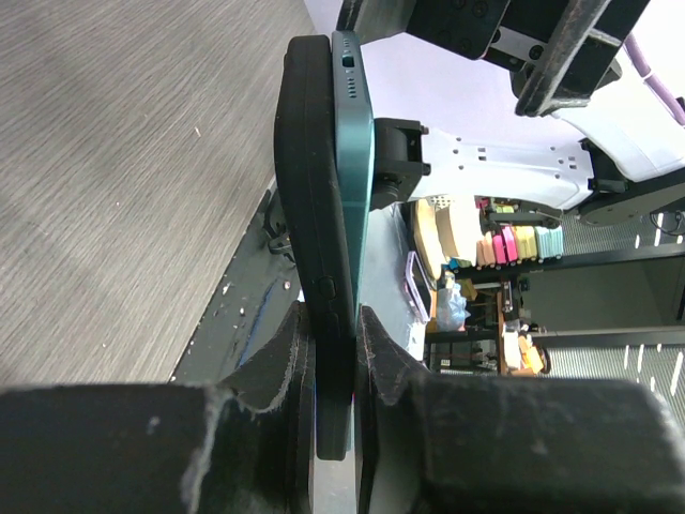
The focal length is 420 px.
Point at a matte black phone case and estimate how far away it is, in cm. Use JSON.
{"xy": [305, 112], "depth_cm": 8.2}
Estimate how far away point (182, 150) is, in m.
0.34
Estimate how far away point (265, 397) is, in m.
0.07
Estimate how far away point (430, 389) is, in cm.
3.6
